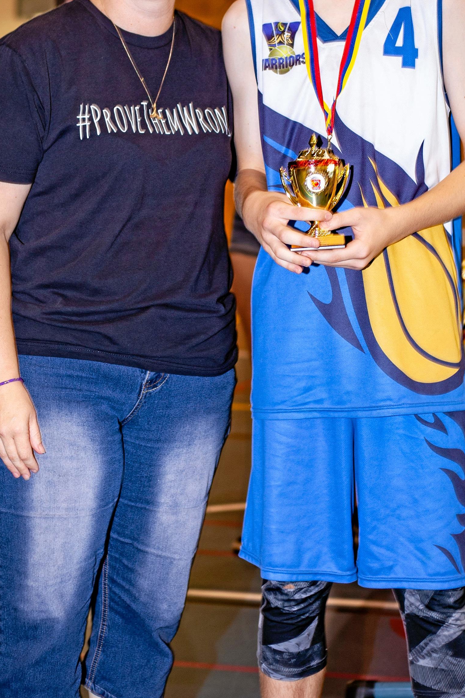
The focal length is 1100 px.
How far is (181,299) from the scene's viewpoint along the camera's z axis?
75.3 inches

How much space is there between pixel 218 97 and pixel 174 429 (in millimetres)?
599

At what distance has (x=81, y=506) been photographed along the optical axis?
6.17 ft

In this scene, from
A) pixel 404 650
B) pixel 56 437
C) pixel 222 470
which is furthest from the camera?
pixel 222 470

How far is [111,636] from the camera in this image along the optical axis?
6.84 ft

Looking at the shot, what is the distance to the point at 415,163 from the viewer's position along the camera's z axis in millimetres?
1890

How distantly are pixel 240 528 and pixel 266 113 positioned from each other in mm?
2721

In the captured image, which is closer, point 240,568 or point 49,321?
point 49,321

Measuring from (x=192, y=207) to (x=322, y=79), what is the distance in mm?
319

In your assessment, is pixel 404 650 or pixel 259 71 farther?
pixel 404 650

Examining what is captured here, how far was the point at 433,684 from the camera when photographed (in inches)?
76.3

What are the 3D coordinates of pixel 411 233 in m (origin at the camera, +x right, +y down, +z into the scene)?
(0.30, -0.19, 1.83)

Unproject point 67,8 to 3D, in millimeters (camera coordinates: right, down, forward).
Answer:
(-288, -593, 1903)

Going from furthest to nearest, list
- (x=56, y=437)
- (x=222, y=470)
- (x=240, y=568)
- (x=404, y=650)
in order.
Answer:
(x=222, y=470) > (x=240, y=568) > (x=404, y=650) > (x=56, y=437)

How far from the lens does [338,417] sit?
1920 millimetres

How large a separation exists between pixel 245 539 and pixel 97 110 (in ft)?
2.69

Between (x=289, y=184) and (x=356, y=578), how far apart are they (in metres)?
0.72

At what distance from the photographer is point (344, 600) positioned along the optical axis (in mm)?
3627

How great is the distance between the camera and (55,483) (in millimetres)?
1855

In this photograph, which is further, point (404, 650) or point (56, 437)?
point (404, 650)

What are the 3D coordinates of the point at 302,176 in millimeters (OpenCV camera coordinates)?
(117, -286, 1820)

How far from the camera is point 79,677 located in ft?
6.66

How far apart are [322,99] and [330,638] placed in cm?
193
